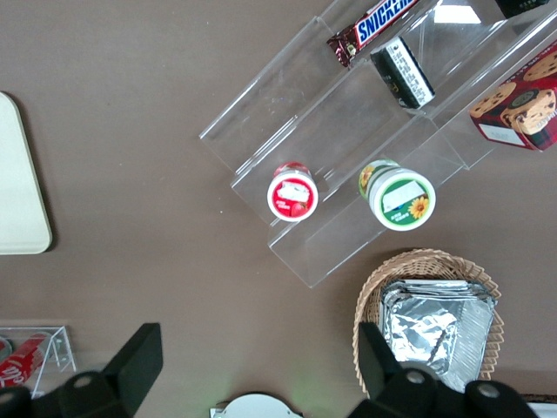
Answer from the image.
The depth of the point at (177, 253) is 22.7 inches.
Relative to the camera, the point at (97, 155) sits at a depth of 20.8 inches.
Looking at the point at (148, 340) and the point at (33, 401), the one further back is the point at (148, 340).
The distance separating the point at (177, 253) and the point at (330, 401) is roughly 16.6 inches.
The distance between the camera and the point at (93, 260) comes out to 23.0 inches.
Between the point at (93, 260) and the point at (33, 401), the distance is 21.7 inches.
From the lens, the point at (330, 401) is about 26.1 inches away.
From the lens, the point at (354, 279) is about 22.9 inches away.
